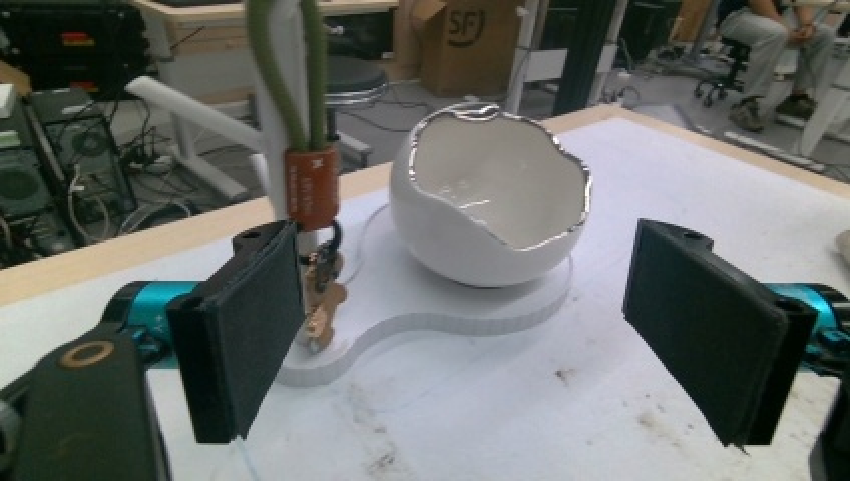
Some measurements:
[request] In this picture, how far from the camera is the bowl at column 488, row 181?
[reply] About 35.7 centimeters from the camera.
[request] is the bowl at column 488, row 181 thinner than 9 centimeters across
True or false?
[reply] false
